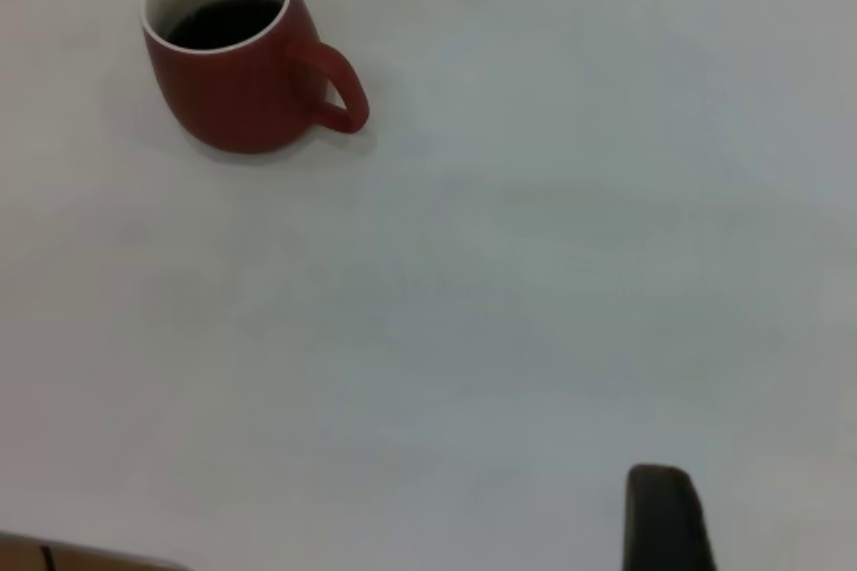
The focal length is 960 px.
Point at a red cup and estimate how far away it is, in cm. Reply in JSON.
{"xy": [236, 86], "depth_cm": 51.7}
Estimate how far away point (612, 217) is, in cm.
55.7
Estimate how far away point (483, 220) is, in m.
0.555
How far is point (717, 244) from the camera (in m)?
0.549
